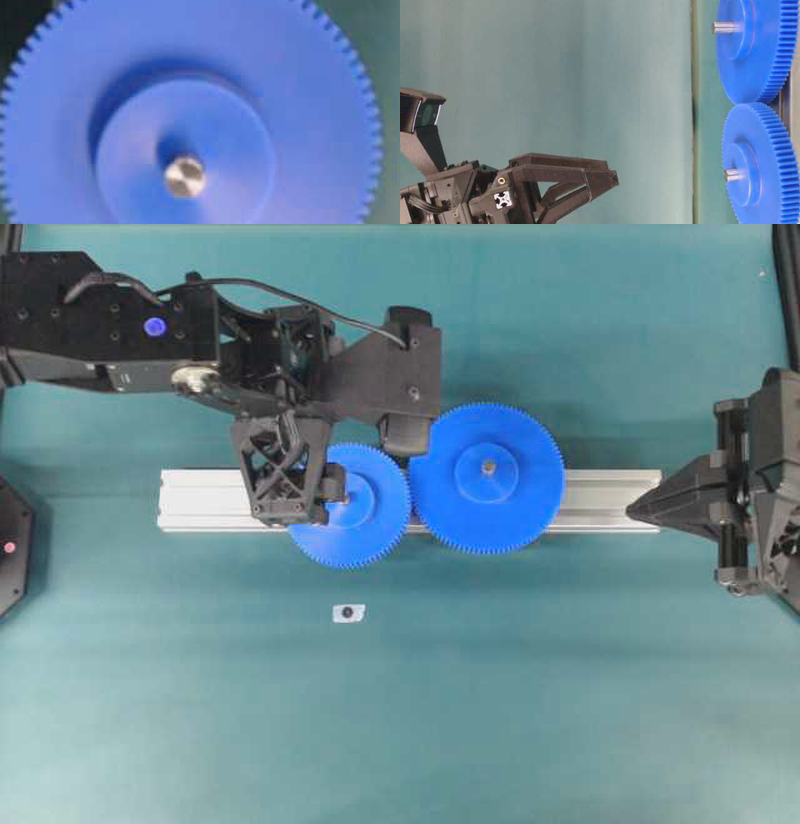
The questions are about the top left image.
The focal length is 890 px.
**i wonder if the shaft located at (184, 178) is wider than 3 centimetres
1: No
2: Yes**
1

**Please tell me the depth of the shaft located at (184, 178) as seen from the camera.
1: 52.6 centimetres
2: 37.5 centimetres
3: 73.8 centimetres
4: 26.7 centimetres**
4

